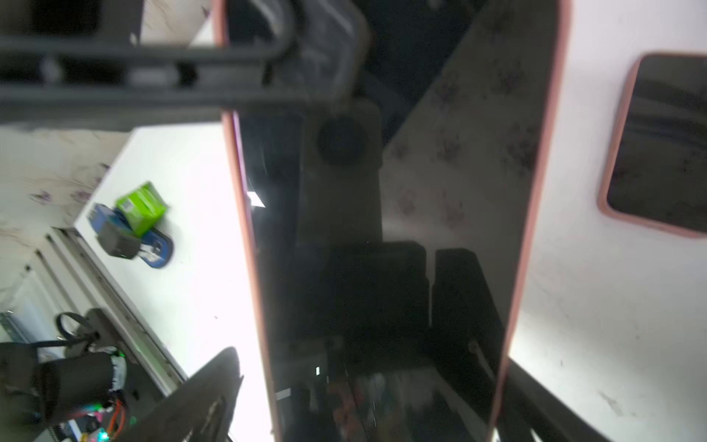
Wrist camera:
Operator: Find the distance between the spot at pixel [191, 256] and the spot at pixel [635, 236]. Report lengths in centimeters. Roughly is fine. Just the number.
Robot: 47
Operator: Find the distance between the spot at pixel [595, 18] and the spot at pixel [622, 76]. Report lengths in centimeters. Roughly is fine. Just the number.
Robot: 7
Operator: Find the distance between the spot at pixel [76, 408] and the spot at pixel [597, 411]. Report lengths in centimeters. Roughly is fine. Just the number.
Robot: 50
